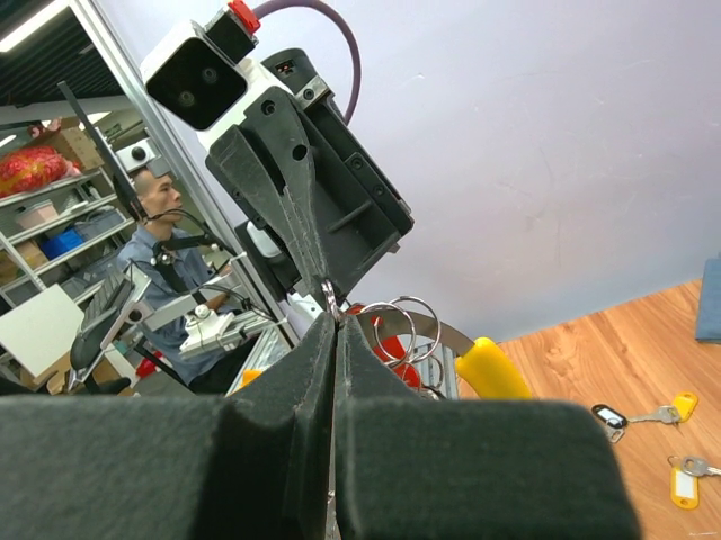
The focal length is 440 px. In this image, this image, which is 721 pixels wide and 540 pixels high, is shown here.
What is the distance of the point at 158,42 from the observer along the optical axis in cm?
71.0

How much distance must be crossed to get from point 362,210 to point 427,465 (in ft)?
0.631

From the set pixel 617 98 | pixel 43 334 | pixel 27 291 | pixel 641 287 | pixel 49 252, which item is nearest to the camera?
pixel 617 98

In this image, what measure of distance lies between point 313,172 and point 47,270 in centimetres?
460.9

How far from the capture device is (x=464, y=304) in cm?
84.3

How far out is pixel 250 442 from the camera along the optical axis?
0.042m

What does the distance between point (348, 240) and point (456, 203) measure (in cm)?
59.9

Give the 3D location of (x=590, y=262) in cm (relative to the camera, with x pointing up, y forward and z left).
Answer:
(0.8, 77.6, -41.6)

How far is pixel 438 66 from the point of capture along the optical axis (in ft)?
2.233

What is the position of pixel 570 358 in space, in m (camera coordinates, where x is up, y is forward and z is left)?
(-0.142, 0.681, -0.333)

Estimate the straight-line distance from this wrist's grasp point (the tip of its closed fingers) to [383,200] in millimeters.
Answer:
98

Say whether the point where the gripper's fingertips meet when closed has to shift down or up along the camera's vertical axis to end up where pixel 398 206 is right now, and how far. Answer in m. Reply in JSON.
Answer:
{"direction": "up", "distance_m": 0.051}

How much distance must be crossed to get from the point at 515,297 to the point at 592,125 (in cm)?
32.1

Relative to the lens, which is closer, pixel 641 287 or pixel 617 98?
pixel 617 98

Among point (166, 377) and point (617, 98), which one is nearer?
point (617, 98)

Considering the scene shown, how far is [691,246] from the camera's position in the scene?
742mm

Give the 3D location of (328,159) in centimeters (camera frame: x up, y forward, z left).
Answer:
(5.6, 22.6, 1.5)

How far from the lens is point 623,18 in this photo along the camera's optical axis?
0.626 meters

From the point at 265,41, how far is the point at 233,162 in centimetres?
56.1

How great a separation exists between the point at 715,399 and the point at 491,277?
373mm

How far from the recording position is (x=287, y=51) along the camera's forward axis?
300mm

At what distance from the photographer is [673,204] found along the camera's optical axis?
719 mm

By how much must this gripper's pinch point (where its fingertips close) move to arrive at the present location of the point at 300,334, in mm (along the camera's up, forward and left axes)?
(-118, 747, 110)

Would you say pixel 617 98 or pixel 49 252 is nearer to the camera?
pixel 617 98

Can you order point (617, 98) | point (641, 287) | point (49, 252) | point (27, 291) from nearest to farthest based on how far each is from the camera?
point (617, 98) < point (641, 287) < point (27, 291) < point (49, 252)

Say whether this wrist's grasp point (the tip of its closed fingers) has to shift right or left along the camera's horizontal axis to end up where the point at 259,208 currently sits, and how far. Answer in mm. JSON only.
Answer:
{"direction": "left", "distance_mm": 40}

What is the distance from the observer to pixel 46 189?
157.63 inches
